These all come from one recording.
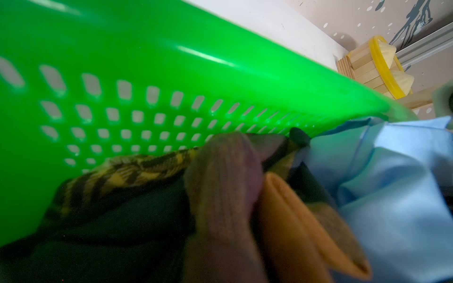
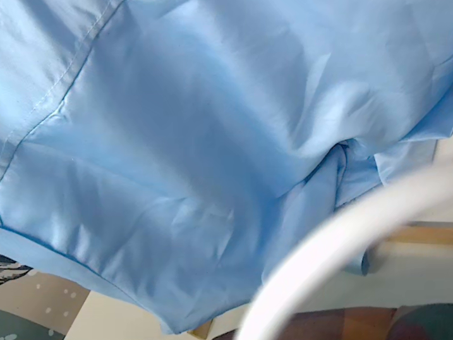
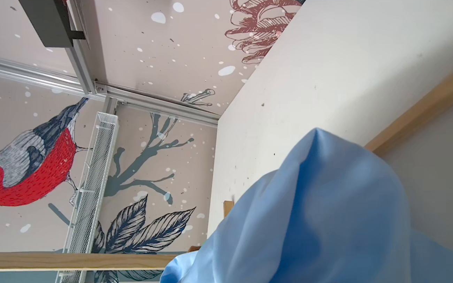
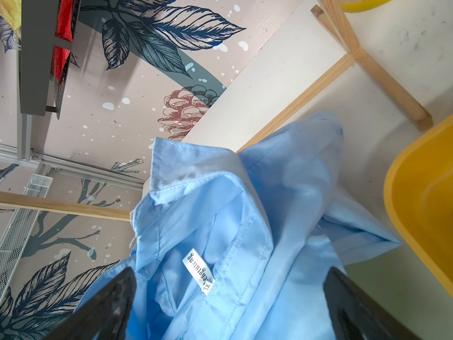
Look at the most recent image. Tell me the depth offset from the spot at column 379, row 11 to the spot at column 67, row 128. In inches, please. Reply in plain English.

About 15.7 in.

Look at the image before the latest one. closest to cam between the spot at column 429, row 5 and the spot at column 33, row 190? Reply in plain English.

Looks like the spot at column 429, row 5.

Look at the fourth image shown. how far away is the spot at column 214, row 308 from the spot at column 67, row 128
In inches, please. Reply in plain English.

That's roughly 30.3 in.

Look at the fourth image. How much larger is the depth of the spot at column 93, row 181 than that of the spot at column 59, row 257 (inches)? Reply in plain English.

Roughly 6.8 in farther from the camera.

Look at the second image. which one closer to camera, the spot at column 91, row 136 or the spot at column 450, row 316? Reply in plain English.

The spot at column 450, row 316 is closer to the camera.

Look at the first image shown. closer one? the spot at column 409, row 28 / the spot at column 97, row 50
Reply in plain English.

Should be the spot at column 97, row 50.

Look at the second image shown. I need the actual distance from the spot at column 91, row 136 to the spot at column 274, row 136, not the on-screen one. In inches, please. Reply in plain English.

6.0 in

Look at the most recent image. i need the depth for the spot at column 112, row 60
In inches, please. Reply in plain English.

Roughly 20.0 in from the viewpoint.

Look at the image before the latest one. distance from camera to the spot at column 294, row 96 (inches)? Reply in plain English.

15.3 in.

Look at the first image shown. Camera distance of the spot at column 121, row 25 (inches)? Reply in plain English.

Estimated at 1.7 in.

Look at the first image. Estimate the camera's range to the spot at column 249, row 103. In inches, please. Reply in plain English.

The depth is 3.1 in.

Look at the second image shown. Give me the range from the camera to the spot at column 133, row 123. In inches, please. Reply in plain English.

About 12.2 in.

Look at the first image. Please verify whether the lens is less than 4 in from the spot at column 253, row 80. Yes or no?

yes

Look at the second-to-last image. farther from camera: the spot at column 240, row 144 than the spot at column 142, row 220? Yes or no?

no

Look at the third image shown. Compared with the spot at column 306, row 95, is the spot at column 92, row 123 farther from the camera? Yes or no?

yes

